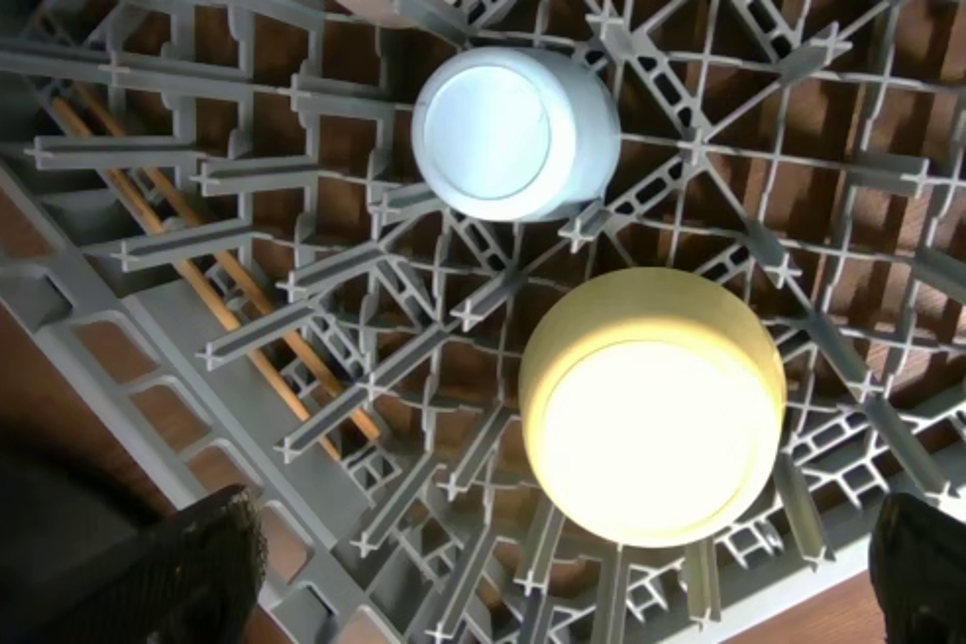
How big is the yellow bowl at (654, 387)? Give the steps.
Actual size ≈ 11.2 cm
Edges: (652, 269), (652, 546)
Size in pixels = 546 - 269 = 277 px
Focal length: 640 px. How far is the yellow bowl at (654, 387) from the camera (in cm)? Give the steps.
Distance from the camera = focal length * actual size / size in pixels = 640 * 11.2 / 277 = 25.9 cm
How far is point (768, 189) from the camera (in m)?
0.30
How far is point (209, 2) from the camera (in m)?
0.32
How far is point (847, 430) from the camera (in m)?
0.31
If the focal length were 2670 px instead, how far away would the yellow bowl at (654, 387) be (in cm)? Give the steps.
Distance from the camera = focal length * actual size / size in pixels = 2670 * 11.2 / 277 = 108.0 cm
